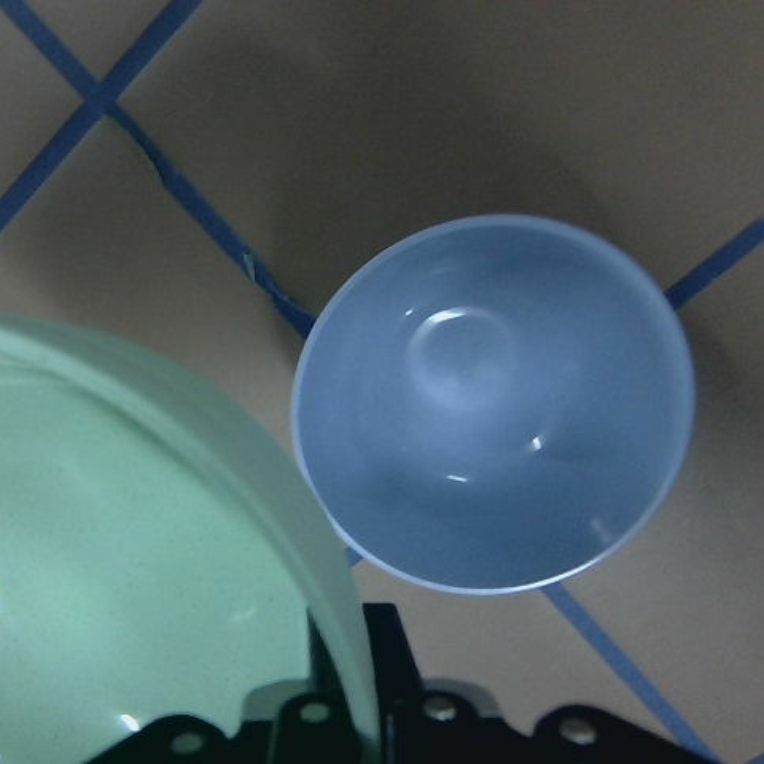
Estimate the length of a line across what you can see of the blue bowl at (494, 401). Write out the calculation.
Real size ≈ 15.0 cm
Opposite edges: (398, 242), (591, 564)
Apparent size = √((591 − 398)² + (564 − 242)²) = 375 px
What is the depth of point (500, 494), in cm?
33.6
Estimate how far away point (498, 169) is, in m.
0.32
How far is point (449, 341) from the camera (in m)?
0.34
